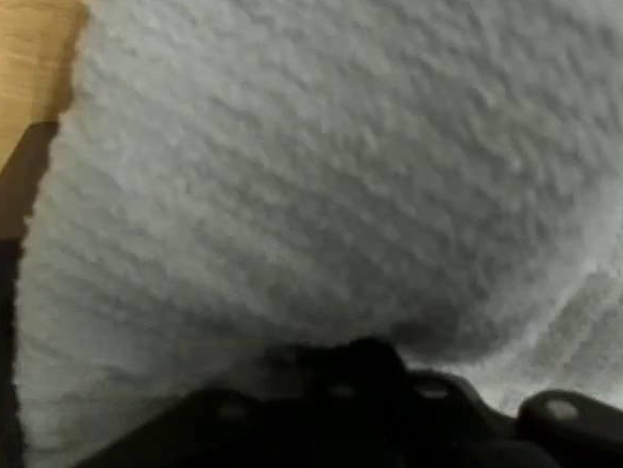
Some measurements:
Q: Depth reading at the cloth at [346, 94]? Reply in plain English.
A: I'd estimate 5.4 inches.
Q: how far apart the spot at pixel [390, 78] and the cloth at [346, 94]
Reply in plain English.
A: That's roughly 0.3 inches.
Q: Estimate the distance from the camera to the spot at pixel [411, 263]. Reply in plain English.
A: 5.7 inches, roughly.
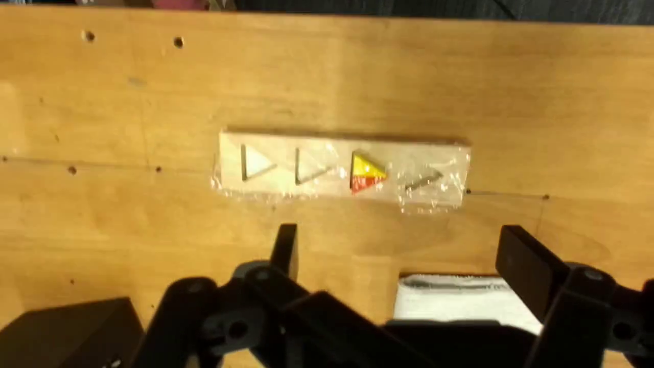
Q: Depth reading at the dark block at [76, 332]? Reply in plain English.
A: I'd estimate 14.5 inches.
Q: how far apart the dark block at [76, 332] and the spot at pixel [247, 51]
Reply in plain English.
A: That's roughly 12.5 inches.
Q: Estimate the distance from the camera to the spot at pixel [54, 63]. Reply in plain English.
A: 13.2 inches, roughly.
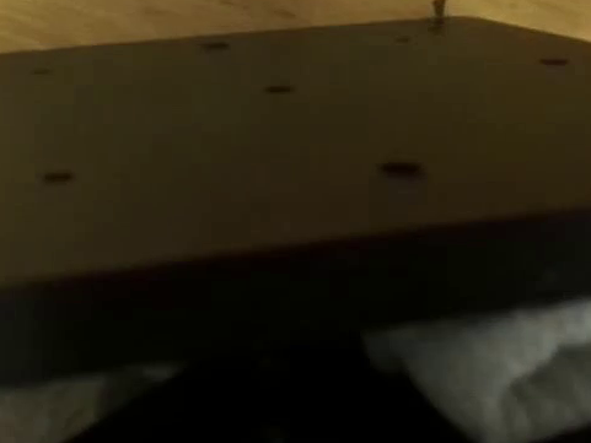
Q: Depth reading at the spot at pixel [387, 268]? Reply in plain English.
A: I'd estimate 3.4 inches.
Q: how far apart the spot at pixel [409, 244] and the spot at pixel [565, 279]
Reply in plain English.
A: That's roughly 0.7 inches.
Q: Estimate the distance from the camera to the spot at pixel [299, 1]. Reply in plain English.
A: 8.4 inches, roughly.
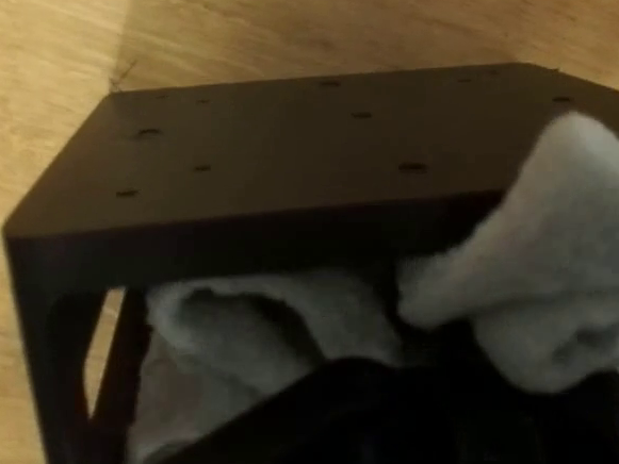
Q: Depth reading at the cloth at [607, 258]? Reply in plain English.
A: I'd estimate 4.2 inches.
Q: how far apart the spot at pixel [383, 366] and the cloth at [607, 258]
Reply in plain English.
A: That's roughly 1.5 inches.
Q: Estimate the distance from the camera to the spot at pixel [318, 40]. Reply in plain English.
A: 9.6 inches, roughly.
